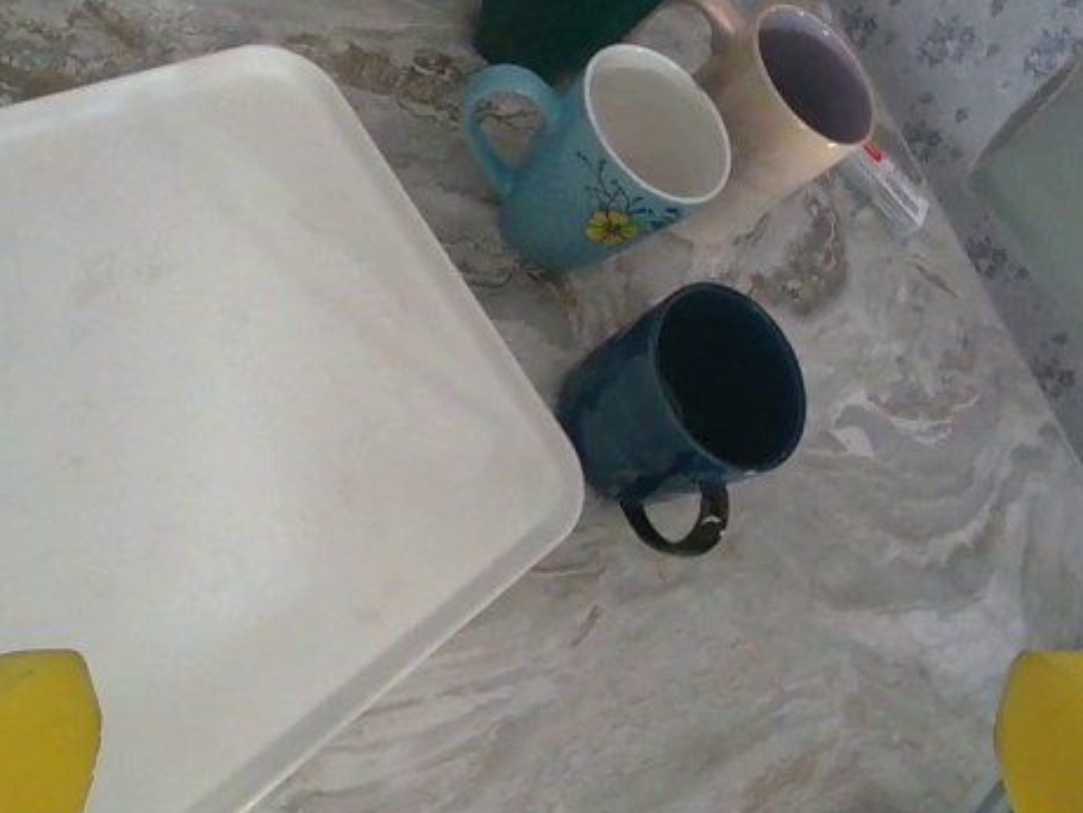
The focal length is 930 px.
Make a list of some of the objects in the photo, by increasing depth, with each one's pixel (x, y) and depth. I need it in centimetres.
light blue floral mug: [633, 146], 45.7 cm
dark blue mug: [703, 391], 46.7 cm

